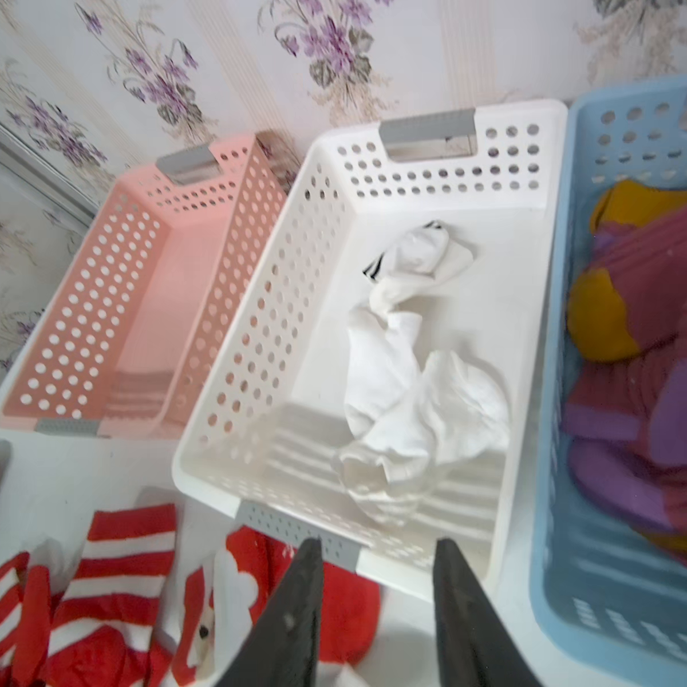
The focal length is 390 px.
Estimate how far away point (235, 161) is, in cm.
42.2
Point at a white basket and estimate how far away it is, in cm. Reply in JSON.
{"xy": [265, 433], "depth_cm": 32.2}
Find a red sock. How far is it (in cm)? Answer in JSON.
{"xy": [105, 616], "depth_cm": 29.3}
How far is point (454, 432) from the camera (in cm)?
25.9
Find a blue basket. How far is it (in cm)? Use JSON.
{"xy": [624, 607], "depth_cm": 20.5}
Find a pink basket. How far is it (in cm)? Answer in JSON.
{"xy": [124, 347], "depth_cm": 45.7}
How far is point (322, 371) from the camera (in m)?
0.341
